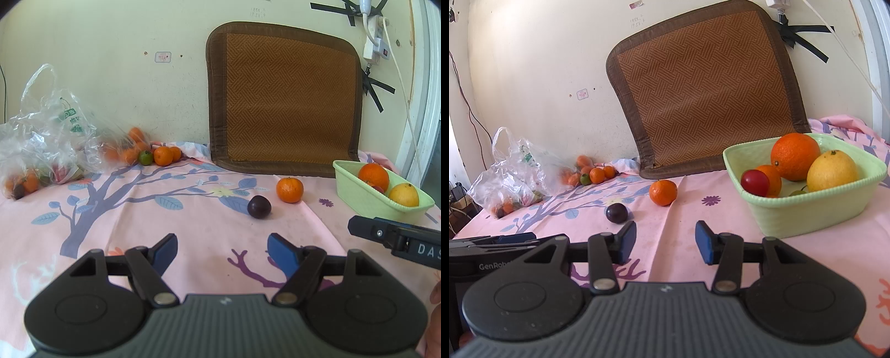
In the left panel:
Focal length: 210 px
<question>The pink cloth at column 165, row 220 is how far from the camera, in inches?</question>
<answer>8.7 in.</answer>
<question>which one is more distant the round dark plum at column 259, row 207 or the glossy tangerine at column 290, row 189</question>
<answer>The glossy tangerine.</answer>
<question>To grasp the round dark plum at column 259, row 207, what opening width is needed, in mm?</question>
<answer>29 mm.</answer>
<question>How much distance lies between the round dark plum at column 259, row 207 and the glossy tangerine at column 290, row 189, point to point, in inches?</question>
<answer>2.5 in.</answer>
